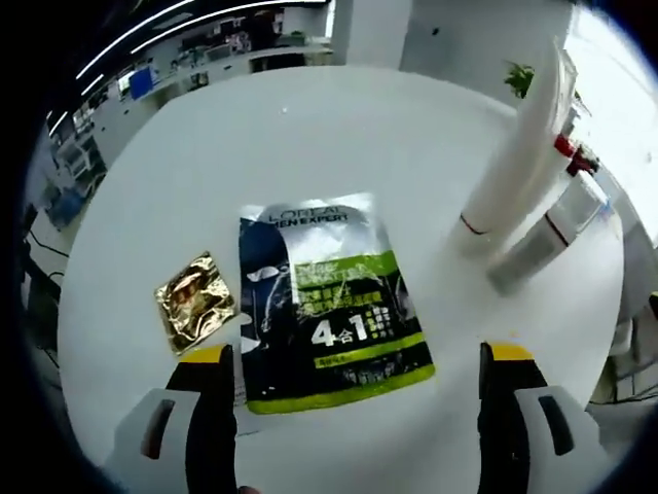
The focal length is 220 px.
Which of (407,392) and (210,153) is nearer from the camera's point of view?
(407,392)

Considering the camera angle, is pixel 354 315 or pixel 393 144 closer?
pixel 354 315

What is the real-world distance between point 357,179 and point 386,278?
0.11 meters

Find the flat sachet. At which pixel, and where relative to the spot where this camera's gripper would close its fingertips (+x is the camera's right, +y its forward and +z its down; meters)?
(324,298), offset (-0.015, 0.016, -0.021)

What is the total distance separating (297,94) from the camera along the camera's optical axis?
368 millimetres

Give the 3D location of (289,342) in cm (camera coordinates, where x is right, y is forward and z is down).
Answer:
(-3.8, 12.3, 5.5)

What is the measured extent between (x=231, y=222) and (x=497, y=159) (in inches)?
8.20

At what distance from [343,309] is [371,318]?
1.9 centimetres

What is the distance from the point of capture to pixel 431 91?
543 millimetres

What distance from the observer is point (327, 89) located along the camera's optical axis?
40.2 cm

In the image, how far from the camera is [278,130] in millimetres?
263

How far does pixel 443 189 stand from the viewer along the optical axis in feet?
0.73

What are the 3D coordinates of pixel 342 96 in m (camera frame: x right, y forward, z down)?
(-0.016, 0.372, -0.332)

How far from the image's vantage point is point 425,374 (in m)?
0.12

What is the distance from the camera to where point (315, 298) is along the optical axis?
14.0 centimetres

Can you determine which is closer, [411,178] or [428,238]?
[428,238]

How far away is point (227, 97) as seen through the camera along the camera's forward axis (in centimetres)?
37.5

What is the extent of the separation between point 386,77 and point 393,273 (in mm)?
757
